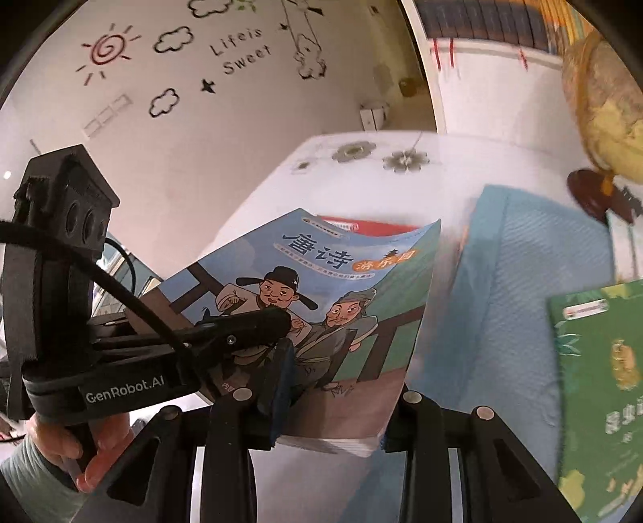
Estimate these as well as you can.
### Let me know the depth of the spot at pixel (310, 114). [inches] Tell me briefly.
Roughly 58.4 in.

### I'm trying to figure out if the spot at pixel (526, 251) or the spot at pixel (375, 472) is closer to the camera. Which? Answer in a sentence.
Pretty sure it's the spot at pixel (375, 472).

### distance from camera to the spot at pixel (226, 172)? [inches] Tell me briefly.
Maybe 45.8 in.

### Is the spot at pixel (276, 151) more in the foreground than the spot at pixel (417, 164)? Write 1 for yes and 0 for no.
0

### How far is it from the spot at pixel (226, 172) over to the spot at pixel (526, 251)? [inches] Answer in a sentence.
I get 52.6 in.

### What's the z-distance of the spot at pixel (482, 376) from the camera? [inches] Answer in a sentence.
It's about 5.9 in away.

